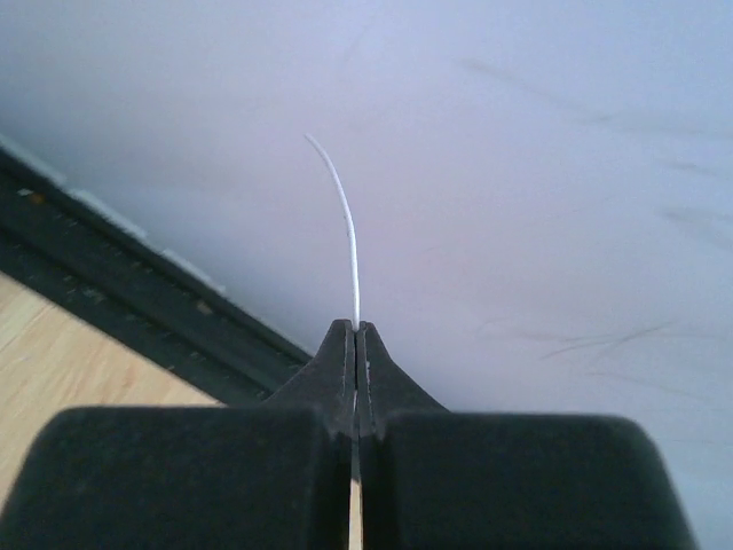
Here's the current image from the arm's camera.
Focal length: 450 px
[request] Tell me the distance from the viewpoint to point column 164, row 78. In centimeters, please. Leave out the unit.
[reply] 18.1
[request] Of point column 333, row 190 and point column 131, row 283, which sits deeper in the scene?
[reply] point column 131, row 283
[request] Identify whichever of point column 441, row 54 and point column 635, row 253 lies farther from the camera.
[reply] point column 635, row 253
